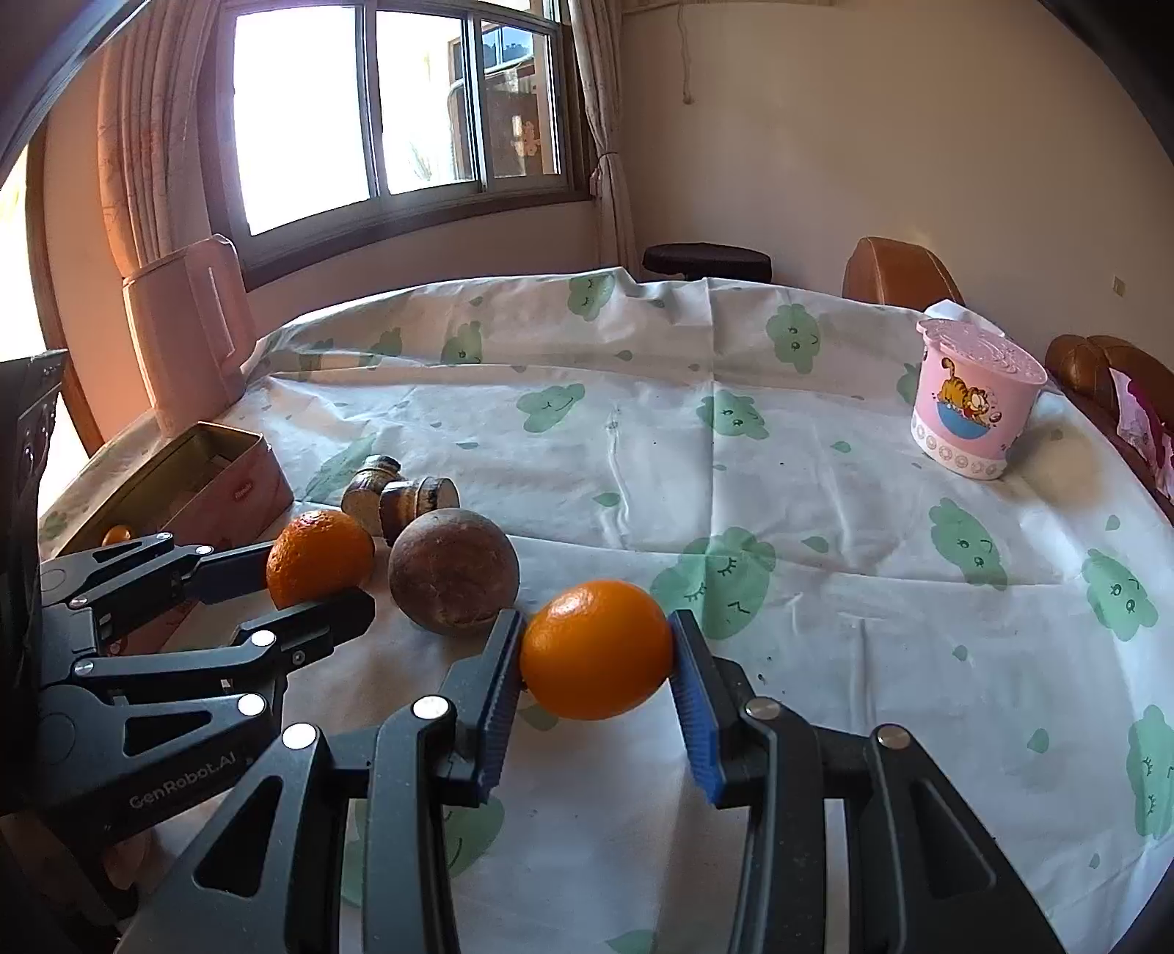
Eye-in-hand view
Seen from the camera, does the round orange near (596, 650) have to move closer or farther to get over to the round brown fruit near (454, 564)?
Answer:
Farther.
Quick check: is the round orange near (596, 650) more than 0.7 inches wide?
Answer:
Yes.
